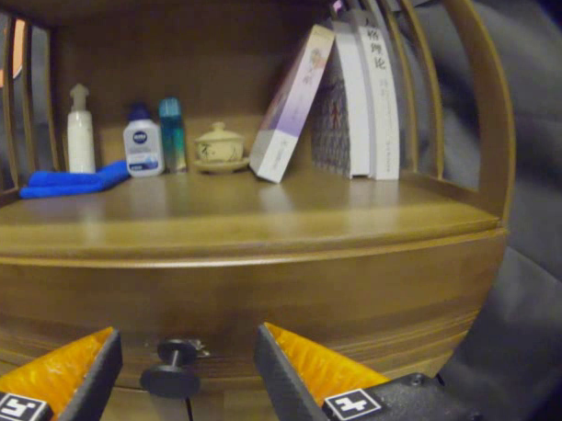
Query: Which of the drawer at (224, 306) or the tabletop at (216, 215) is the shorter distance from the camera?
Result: The drawer is the nearer one.
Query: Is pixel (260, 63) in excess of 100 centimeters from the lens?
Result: no
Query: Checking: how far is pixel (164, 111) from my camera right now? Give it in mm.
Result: It's roughly 411 millimeters from the lens.
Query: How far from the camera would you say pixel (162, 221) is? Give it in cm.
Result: Maybe 20.5 centimeters.
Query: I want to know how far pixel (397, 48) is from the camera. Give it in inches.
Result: Somewhere near 11.4 inches.
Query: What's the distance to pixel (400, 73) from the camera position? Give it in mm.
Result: Maybe 307 millimeters.
